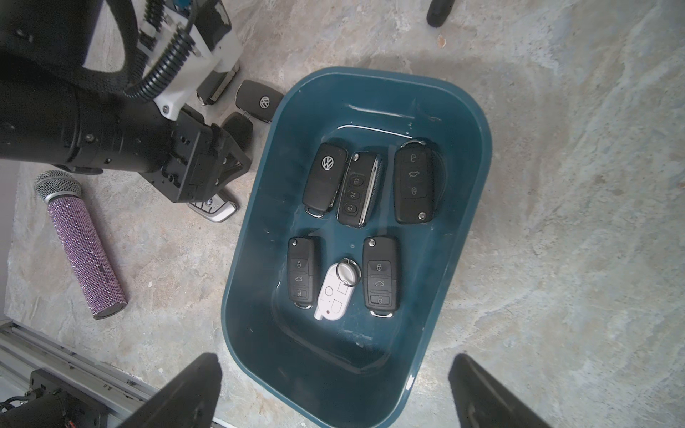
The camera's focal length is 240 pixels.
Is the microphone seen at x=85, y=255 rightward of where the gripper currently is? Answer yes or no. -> No.
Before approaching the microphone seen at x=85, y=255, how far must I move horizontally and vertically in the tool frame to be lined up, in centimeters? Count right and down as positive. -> [-36.8, 10.7]
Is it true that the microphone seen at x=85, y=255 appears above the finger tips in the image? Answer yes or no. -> Yes.
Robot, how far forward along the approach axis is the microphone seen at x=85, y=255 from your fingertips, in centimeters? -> 23.4
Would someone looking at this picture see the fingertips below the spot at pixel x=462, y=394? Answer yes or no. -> No.
